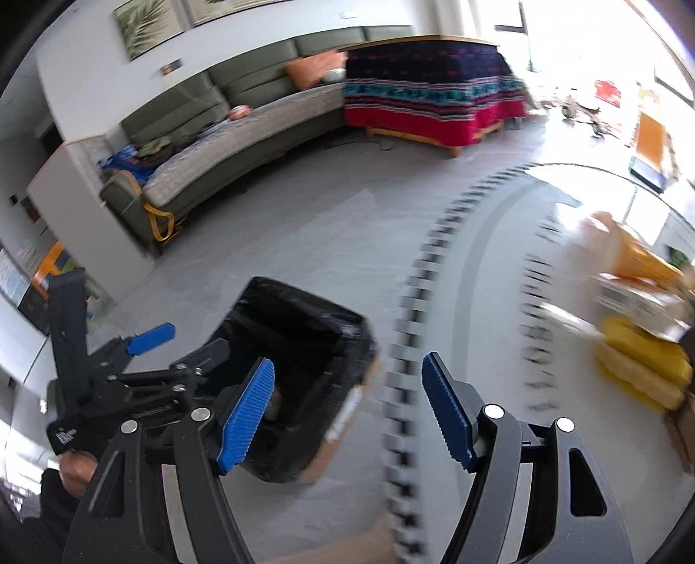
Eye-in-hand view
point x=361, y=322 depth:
19.0 in
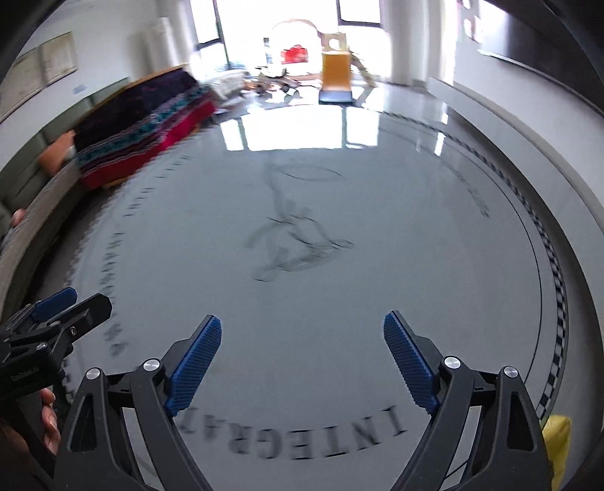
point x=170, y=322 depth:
6.9 in
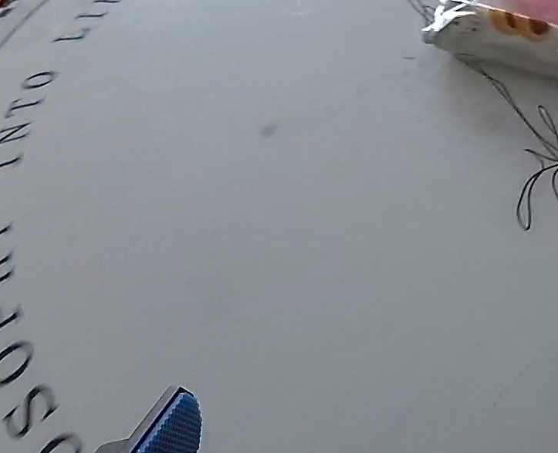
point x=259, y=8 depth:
11.0 in
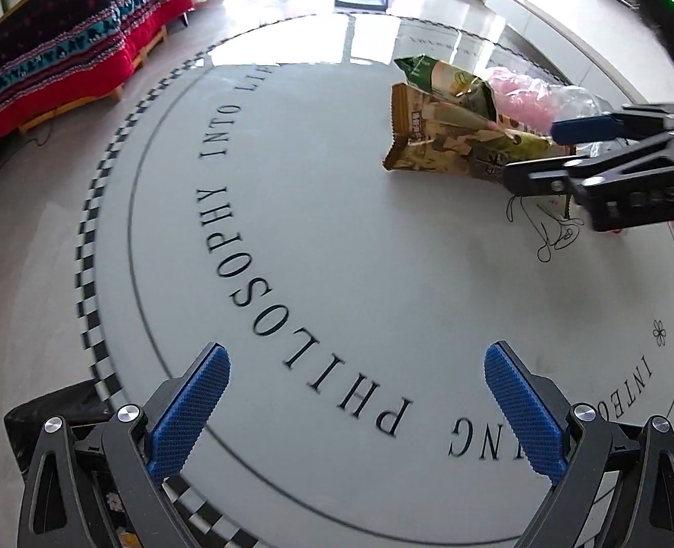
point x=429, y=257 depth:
8.2 in
